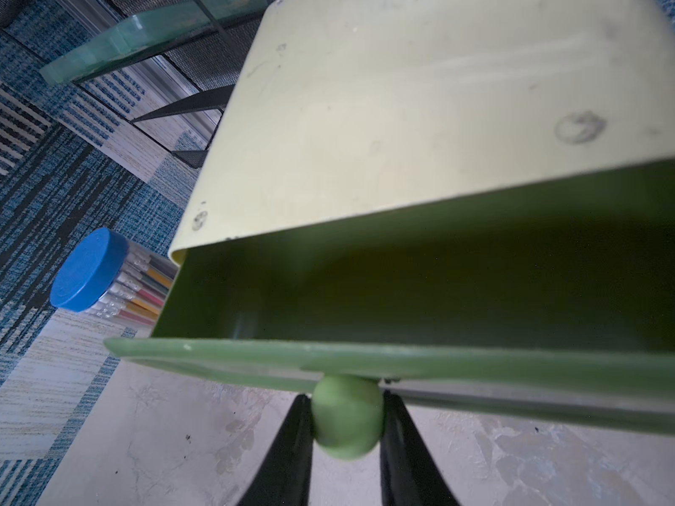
The point at (249, 119) — depth?
(a) 0.148 meters
(b) 0.228 meters
(c) 0.063 meters
(d) 0.096 meters

a

depth from camera for the point at (665, 43)
(a) 0.021 meters
(b) 0.037 meters
(c) 0.065 meters
(d) 0.113 meters

c

what depth is the point at (662, 456) at
(a) 0.180 meters
(b) 0.386 meters

a

